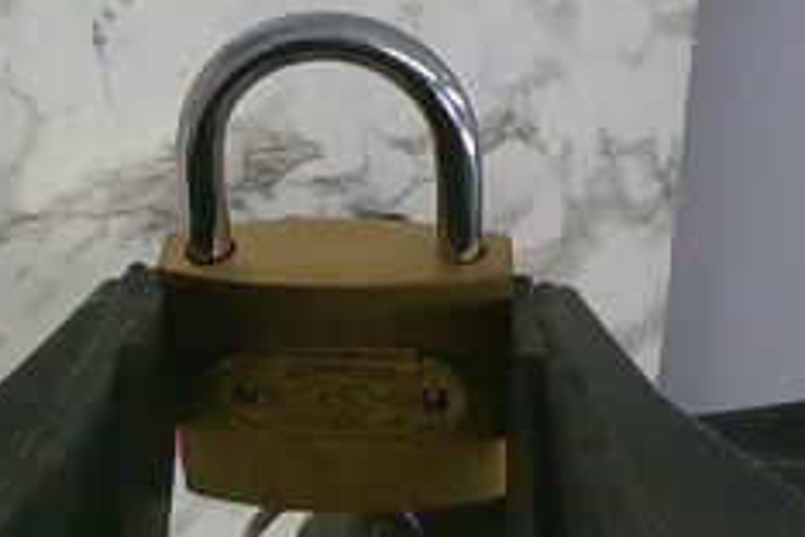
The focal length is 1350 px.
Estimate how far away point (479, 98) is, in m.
0.55
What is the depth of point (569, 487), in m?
0.09
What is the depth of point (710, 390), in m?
0.74
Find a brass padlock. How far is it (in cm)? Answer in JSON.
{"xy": [338, 349], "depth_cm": 13.9}
